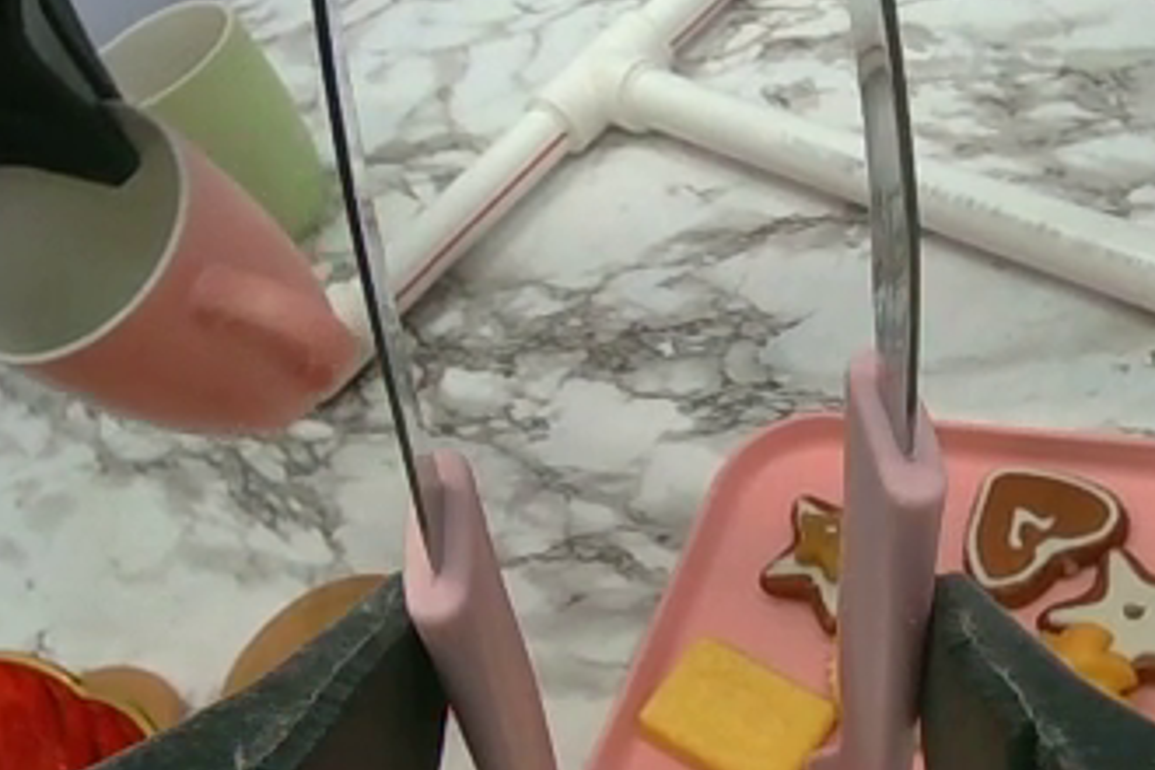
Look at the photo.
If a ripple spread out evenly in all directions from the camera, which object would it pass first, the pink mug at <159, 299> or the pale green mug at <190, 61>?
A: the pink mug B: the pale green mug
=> A
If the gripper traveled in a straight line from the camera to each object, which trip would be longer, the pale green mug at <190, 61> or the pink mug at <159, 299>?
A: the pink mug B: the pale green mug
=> B
